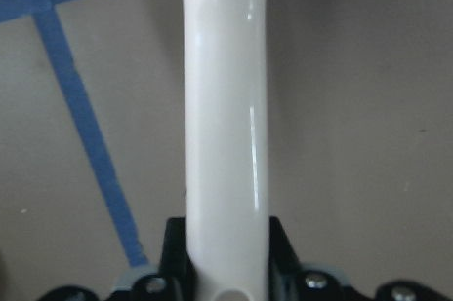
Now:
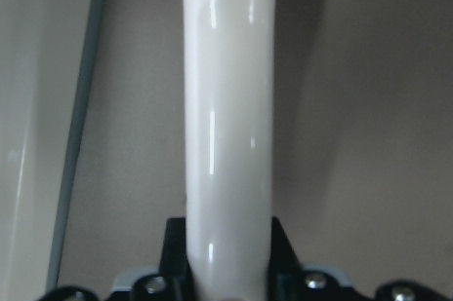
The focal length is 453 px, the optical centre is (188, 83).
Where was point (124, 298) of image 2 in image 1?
on the gripper
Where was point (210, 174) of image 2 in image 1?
moved
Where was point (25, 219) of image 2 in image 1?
out of view
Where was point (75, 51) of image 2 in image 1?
out of view
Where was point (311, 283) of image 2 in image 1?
on the gripper
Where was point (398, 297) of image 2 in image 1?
on the gripper
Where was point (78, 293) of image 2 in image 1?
on the gripper
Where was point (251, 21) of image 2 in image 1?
moved
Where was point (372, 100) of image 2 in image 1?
out of view
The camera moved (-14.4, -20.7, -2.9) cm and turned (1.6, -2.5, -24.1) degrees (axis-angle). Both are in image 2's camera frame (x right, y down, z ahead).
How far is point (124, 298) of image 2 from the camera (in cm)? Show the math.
In image 1: it moves with the camera, so can't triangulate
Depth by eye ≈ 11.4 cm
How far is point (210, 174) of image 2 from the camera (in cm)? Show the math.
In image 1: it moved, so can't triangulate
Depth by eye ≈ 11.6 cm
